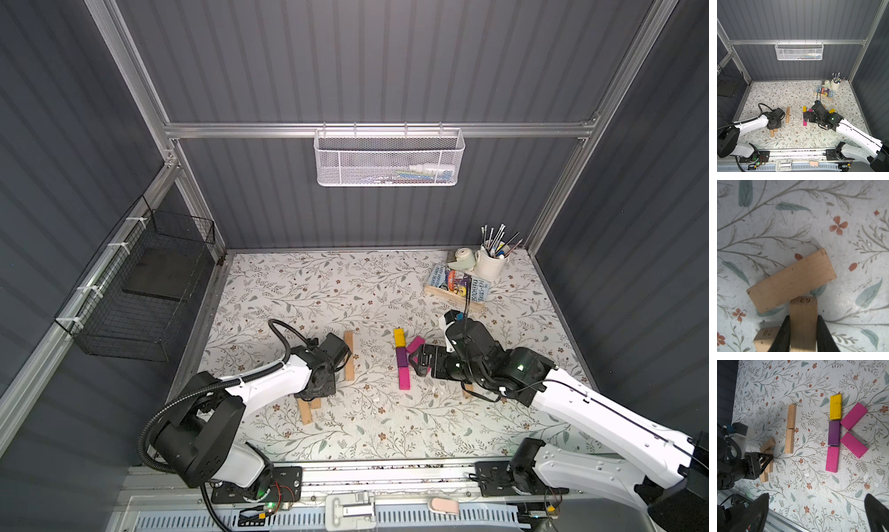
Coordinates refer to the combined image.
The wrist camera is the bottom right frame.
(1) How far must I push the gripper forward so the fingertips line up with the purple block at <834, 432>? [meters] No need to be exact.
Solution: 0.17 meters
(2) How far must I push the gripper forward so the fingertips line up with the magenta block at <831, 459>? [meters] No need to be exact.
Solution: 0.14 meters
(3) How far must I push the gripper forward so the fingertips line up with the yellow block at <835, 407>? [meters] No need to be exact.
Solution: 0.20 meters
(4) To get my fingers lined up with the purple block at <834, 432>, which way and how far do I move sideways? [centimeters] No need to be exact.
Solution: Right by 4 centimeters
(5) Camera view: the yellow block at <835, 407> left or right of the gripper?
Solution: Right
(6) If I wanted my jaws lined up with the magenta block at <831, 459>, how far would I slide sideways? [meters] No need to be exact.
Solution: Right by 0.04 meters
